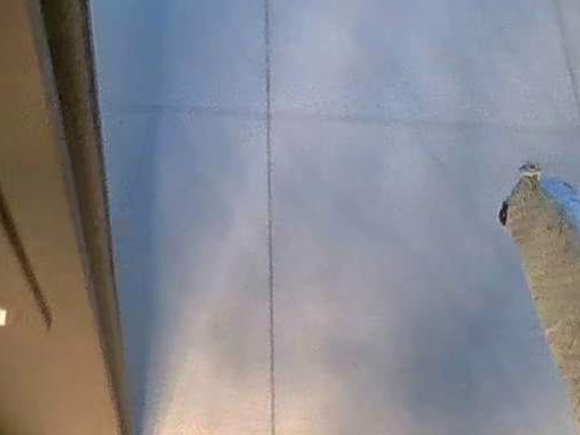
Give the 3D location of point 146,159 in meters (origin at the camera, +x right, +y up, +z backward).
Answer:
(-0.260, 0.104, -1.303)

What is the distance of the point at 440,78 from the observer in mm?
1494

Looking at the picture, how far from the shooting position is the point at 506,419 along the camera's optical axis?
4.098 ft

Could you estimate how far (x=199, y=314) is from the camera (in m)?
1.21

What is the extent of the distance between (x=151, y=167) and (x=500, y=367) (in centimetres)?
68.0

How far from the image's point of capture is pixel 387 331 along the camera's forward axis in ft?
4.16

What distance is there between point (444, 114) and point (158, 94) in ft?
1.78

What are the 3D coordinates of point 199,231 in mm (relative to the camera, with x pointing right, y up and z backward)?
(-160, -26, -1270)

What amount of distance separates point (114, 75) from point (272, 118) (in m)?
0.30

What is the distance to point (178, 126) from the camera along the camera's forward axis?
4.397 feet

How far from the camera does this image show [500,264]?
135.1 cm

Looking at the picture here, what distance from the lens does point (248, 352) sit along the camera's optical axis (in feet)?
3.96

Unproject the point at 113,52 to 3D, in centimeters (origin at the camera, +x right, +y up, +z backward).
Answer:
(-33.6, 31.2, -137.1)

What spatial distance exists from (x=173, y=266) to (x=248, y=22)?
20.78 inches

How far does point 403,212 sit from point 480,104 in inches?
11.32

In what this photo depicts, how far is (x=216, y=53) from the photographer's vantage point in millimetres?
1417

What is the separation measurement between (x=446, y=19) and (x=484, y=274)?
53.7 centimetres

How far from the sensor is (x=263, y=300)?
1.25 m
